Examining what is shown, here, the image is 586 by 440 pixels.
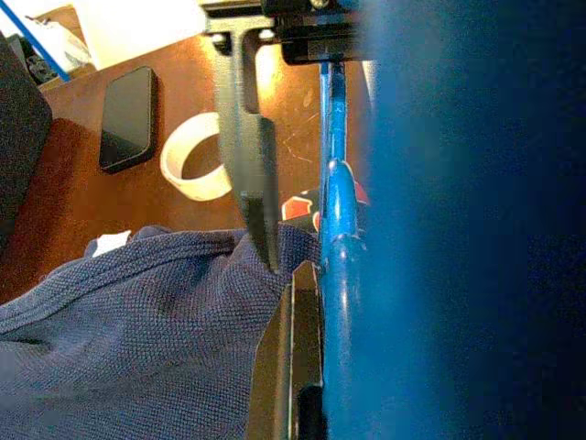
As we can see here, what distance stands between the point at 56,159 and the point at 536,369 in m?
0.555

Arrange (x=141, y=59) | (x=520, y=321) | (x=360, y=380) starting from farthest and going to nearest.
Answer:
(x=141, y=59)
(x=360, y=380)
(x=520, y=321)

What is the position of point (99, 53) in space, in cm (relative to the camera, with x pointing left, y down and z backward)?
(37.1, -31.1, -70.7)

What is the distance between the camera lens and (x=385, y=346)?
64mm

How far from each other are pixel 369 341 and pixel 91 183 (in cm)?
44.9

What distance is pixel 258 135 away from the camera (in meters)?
0.098

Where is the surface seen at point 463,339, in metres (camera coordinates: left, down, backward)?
(-0.022, 0.016, -0.049)

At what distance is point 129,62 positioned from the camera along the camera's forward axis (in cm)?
51.4

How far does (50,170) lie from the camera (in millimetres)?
471

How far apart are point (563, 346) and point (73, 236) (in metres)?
0.448

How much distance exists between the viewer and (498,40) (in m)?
0.049

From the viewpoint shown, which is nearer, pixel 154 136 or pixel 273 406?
pixel 273 406

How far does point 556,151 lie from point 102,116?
545 millimetres

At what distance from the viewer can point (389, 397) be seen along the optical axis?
6.3 cm

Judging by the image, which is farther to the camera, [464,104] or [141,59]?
[141,59]

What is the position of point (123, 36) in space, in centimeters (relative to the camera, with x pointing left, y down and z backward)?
(31.4, -33.2, -68.3)

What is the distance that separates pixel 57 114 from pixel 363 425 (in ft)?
2.000

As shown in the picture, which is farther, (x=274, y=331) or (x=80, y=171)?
(x=80, y=171)

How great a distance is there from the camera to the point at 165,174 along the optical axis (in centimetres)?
36.8

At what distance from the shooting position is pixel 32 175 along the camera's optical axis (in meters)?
0.473

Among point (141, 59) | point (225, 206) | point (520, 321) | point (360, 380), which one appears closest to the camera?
point (520, 321)

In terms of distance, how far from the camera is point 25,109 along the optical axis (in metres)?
0.449

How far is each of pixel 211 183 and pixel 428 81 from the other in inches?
12.35
